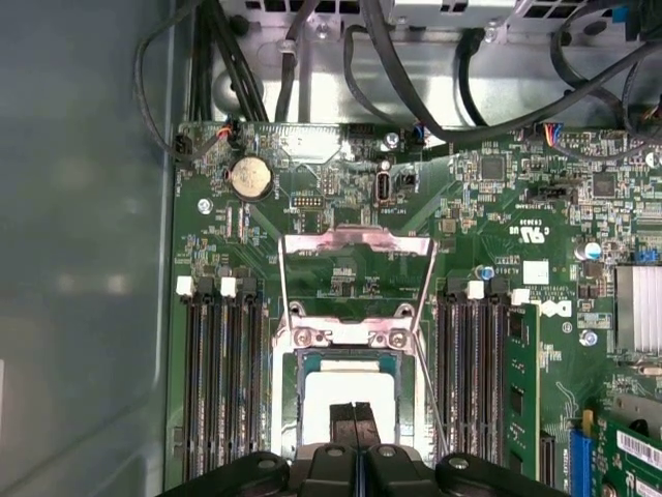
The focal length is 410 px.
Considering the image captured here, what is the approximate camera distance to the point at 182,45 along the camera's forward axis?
0.22 m

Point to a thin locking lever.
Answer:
(426, 289)

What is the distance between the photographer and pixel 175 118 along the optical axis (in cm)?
21.0

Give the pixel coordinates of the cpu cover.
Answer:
(357,243)

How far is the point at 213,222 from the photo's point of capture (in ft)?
0.68

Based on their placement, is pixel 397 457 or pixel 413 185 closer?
pixel 397 457

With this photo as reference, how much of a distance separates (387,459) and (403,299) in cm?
10.9

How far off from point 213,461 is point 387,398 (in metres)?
0.09

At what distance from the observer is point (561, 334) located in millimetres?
206

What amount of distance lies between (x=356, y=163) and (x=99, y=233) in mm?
122

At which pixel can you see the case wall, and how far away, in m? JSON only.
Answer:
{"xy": [82, 259], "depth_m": 0.136}

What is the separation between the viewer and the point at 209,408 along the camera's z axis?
7.92 inches

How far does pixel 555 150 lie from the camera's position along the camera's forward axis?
0.21 metres

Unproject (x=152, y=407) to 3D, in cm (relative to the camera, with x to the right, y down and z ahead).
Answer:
(-8.3, 7.3, 19.2)

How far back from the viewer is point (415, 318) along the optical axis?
0.20 m

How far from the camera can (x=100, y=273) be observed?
14.8cm

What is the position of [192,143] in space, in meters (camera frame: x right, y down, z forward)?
(-0.070, -0.056, 0.210)

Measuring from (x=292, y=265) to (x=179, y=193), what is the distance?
2.70 inches

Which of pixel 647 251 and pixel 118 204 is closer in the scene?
pixel 118 204
